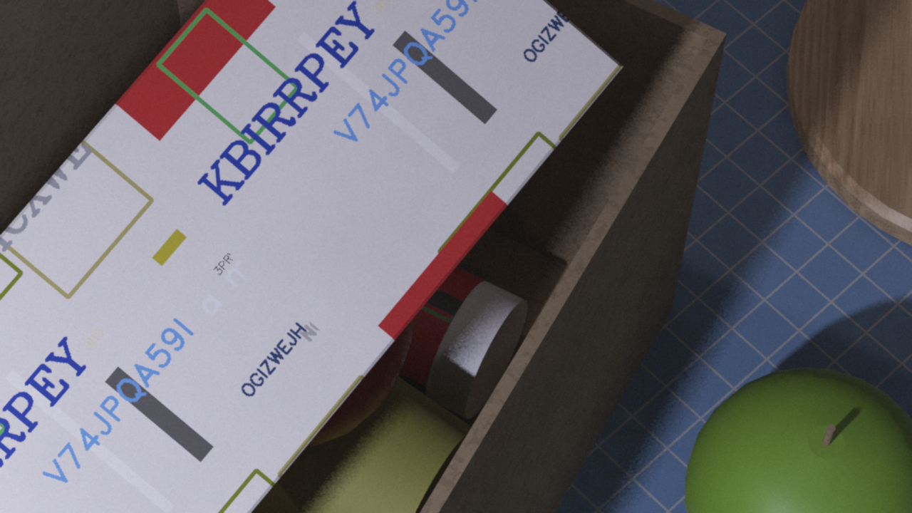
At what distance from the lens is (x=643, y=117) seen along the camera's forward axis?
803mm

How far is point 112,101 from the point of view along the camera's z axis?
880mm

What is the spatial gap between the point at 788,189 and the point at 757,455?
15.7 cm

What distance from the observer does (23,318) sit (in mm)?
645

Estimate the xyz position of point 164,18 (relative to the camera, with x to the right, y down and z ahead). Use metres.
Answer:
(-0.101, -0.082, 0.890)

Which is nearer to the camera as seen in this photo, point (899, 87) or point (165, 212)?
point (165, 212)

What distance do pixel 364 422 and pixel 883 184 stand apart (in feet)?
0.755

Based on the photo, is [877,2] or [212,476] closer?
[212,476]

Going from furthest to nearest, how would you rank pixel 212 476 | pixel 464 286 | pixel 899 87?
pixel 899 87 > pixel 464 286 > pixel 212 476

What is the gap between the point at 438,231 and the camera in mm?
662

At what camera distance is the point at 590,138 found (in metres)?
0.829

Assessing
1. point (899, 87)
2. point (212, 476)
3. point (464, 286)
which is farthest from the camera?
point (899, 87)

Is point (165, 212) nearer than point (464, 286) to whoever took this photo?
Yes

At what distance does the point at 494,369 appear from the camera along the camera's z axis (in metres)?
0.866

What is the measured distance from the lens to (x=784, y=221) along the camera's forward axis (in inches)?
36.20

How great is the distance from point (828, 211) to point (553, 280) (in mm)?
104

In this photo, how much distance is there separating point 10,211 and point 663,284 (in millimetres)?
217

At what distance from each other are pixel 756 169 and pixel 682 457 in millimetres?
119

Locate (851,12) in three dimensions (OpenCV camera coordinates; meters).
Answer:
(0.146, -0.090, 0.948)

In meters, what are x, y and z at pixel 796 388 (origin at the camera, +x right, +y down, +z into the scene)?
(0.107, 0.042, 0.810)

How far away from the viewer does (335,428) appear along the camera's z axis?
2.444ft

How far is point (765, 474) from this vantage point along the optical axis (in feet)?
2.605
